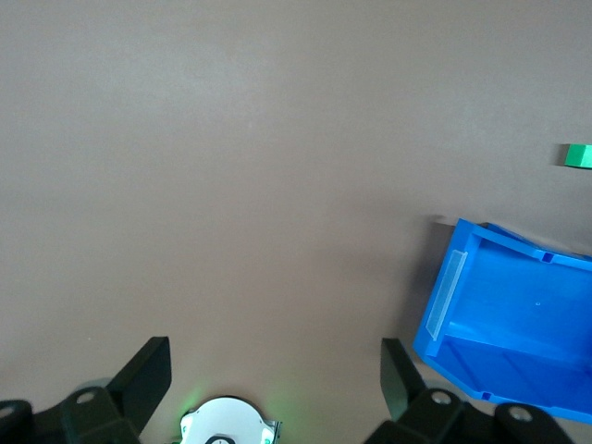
The z-distance from the camera to the blue bin at (509, 314) is 0.644 m.
The distance from the green cube at (578, 155) to the blue bin at (509, 314) is 0.291 m.
The spot at pixel (132, 164) lies at roughly 0.609 m from the camera.
The 3D distance between the spot at pixel (494, 73) and the spot at pixel (57, 128) comes to 0.717 m.
Seen from the camera, the green cube at (578, 155) lies at a depth of 0.562 m.
In camera coordinates, the spot at pixel (111, 389) has a depth of 0.116 m.
From the camera's viewpoint, the closer of the spot at pixel (82, 303) and the spot at pixel (494, 73) is the spot at pixel (494, 73).
The depth of the spot at pixel (57, 128) is 0.599 m.
